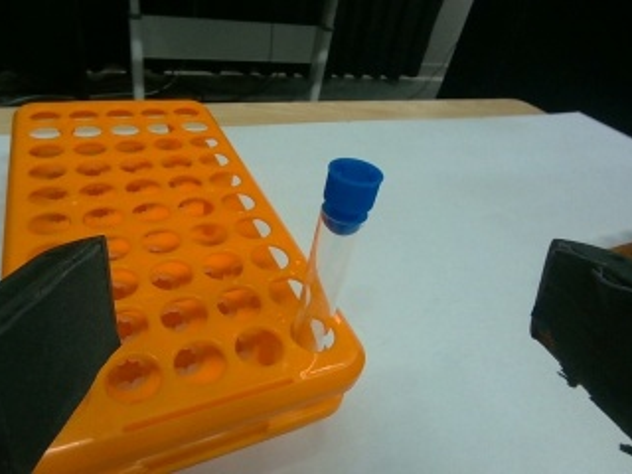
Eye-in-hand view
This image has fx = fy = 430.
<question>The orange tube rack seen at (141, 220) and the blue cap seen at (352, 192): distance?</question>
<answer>That's roughly 4.8 inches.</answer>
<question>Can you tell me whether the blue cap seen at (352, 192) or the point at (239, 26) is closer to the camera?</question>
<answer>Looks like the blue cap seen at (352, 192).</answer>
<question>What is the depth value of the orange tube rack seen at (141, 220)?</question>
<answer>That's 8.0 inches.</answer>
